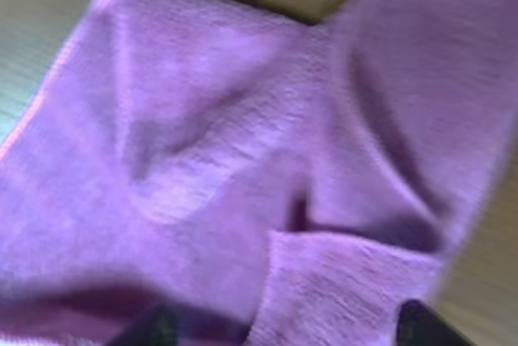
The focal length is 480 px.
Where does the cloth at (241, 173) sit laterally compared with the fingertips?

Left by 1.8 cm

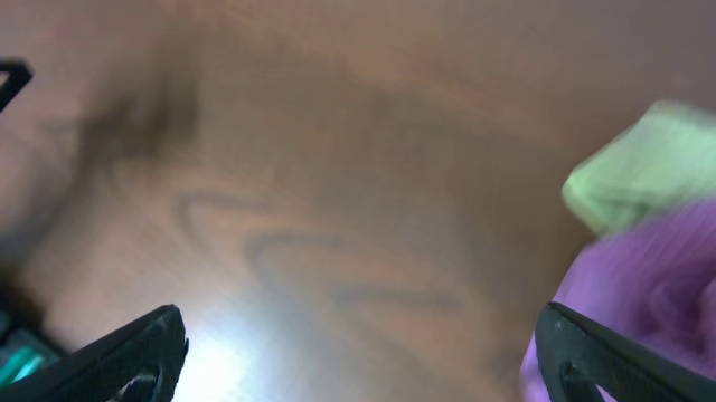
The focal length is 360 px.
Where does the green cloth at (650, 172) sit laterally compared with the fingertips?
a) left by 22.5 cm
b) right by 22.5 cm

b

